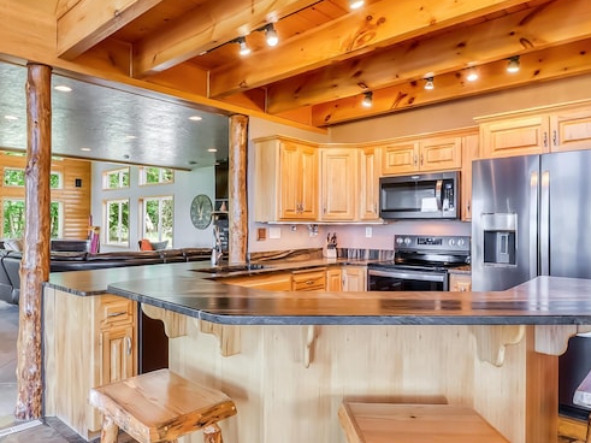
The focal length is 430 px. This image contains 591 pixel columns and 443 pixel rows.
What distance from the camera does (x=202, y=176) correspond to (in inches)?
373

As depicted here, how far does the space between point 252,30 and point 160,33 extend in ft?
2.83

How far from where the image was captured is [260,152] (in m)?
4.18

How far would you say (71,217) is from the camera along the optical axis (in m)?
12.2

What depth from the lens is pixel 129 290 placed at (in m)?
1.78

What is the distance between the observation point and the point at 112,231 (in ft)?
39.7

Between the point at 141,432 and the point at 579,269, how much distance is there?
9.39 feet

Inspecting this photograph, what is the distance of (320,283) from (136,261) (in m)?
2.18

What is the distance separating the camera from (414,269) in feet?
12.7

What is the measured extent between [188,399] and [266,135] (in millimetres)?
3253

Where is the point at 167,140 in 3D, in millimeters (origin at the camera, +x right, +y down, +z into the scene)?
(-1720, -1091, 5715)

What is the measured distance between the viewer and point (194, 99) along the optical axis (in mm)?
3672

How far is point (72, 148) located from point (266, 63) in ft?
14.0

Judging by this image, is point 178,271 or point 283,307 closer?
point 283,307

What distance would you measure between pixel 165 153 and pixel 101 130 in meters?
1.86

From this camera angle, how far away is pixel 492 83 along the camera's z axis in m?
3.89

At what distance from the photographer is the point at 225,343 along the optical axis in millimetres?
1535

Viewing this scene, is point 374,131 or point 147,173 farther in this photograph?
point 147,173

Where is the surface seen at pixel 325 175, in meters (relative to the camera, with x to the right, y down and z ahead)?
(0.30, -0.48, 4.56)

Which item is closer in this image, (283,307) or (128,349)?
(283,307)

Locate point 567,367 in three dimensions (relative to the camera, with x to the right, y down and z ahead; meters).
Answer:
(1.72, 0.93, 2.89)

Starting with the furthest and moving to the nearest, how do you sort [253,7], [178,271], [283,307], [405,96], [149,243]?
1. [149,243]
2. [405,96]
3. [178,271]
4. [253,7]
5. [283,307]

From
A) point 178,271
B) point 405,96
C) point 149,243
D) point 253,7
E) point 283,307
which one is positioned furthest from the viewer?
point 149,243
